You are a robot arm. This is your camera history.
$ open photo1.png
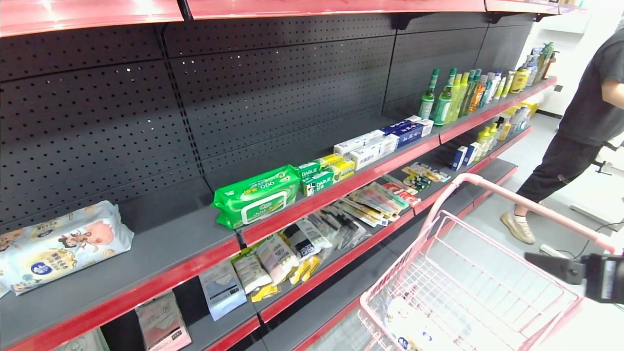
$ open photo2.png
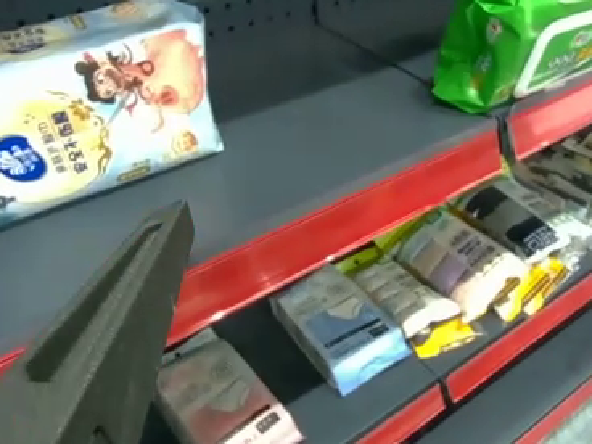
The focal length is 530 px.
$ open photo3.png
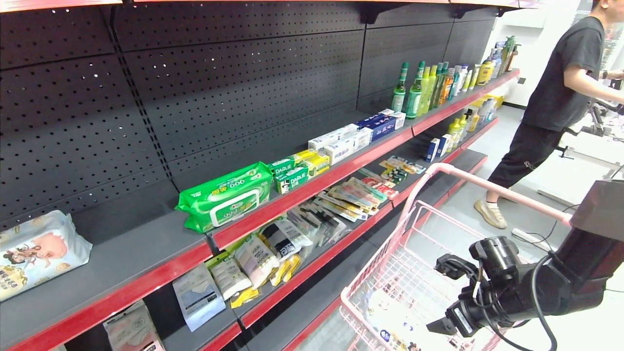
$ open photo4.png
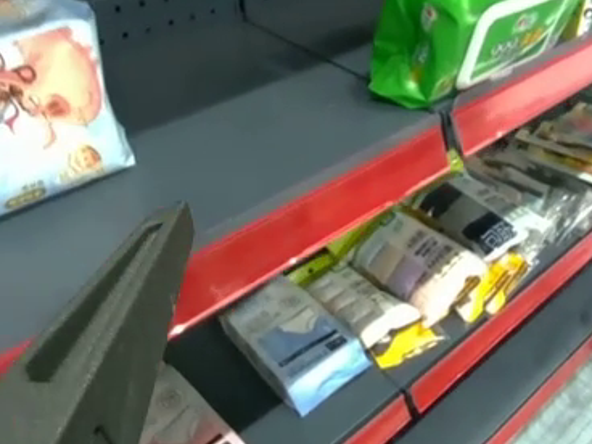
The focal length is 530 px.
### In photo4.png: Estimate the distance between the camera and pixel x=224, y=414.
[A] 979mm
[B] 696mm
[B]

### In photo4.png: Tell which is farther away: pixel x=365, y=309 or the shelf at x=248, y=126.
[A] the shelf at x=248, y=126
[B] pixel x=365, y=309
[B]

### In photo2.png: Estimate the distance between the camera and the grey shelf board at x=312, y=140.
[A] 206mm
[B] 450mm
[B]

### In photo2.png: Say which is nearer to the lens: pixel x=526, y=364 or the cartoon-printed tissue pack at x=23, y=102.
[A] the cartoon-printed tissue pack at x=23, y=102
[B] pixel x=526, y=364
[A]

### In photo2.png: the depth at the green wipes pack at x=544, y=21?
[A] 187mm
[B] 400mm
[B]

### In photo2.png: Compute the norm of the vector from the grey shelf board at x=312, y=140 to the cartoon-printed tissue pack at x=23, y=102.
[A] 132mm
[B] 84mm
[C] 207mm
[C]

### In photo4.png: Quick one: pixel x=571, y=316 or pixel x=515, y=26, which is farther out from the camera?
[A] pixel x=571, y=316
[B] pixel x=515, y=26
[A]

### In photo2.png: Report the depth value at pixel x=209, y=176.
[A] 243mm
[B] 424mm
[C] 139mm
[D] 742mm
[B]

